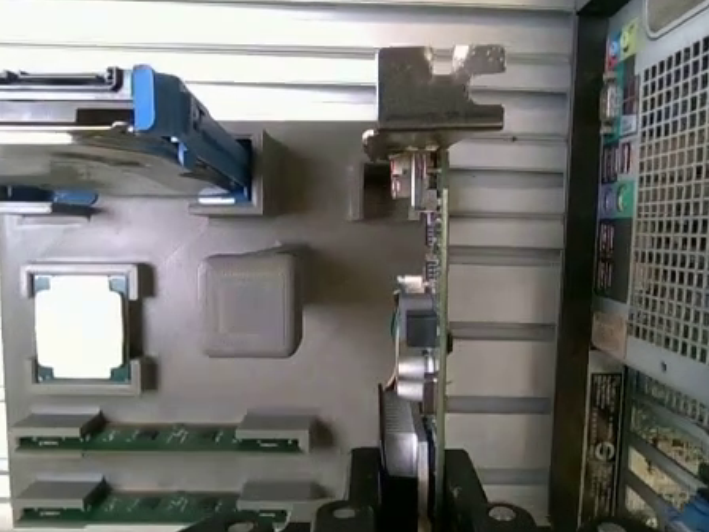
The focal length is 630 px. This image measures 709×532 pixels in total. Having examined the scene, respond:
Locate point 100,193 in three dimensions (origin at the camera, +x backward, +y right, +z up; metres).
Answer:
(-0.312, -0.126, 0.036)

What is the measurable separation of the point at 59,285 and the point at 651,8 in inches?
11.53

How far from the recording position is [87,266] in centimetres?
30.6

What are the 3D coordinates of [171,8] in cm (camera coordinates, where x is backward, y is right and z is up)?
(-31.8, -9.2, 12.9)

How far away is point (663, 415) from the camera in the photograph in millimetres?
240

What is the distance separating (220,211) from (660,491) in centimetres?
22.8

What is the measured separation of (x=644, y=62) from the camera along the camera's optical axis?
259mm

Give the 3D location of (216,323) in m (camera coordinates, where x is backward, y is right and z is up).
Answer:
(-0.176, -0.039, -0.016)

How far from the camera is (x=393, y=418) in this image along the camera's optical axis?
14.5 cm

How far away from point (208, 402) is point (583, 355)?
0.191 metres

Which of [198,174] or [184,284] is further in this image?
[184,284]

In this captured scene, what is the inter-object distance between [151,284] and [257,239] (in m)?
0.058

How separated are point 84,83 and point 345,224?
0.168m

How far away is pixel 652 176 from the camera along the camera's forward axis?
0.249m

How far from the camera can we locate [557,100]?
318mm

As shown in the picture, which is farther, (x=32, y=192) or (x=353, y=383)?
(x=353, y=383)

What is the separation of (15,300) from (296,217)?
149 mm

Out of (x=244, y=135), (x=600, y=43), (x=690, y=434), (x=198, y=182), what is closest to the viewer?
(x=690, y=434)

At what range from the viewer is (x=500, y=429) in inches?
12.83

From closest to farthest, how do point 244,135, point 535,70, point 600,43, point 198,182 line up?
point 198,182
point 244,135
point 600,43
point 535,70

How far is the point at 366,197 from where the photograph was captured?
0.295 metres

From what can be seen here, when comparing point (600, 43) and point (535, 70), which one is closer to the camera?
point (600, 43)

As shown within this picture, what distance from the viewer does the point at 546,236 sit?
0.321m
